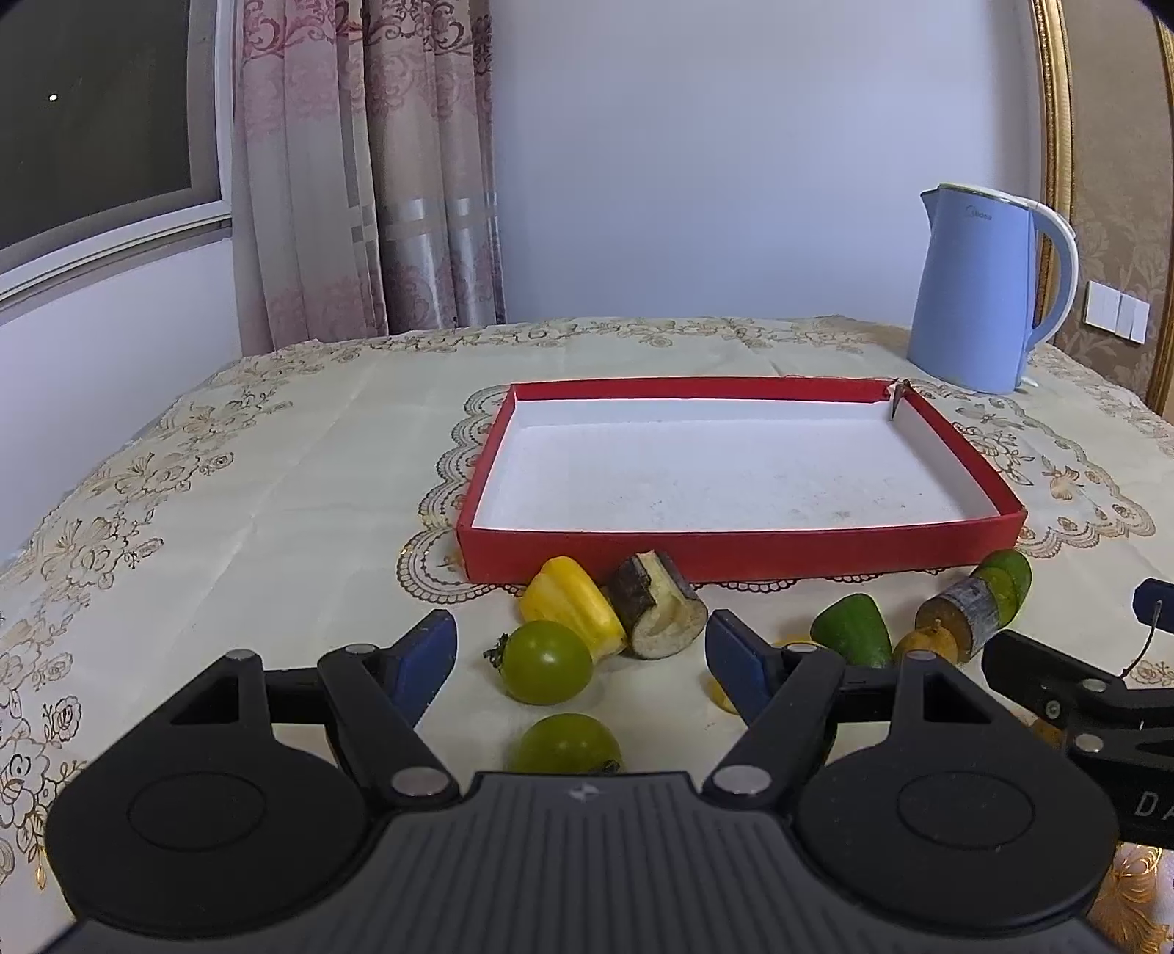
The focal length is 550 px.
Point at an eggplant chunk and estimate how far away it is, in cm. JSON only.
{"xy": [658, 605], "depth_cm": 21.3}
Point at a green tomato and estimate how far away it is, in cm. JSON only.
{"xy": [547, 663], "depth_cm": 19.5}
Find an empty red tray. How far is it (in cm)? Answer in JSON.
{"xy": [742, 553], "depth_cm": 24.7}
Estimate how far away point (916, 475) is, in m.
0.34
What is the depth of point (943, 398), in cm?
47.0
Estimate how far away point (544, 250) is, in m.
1.27
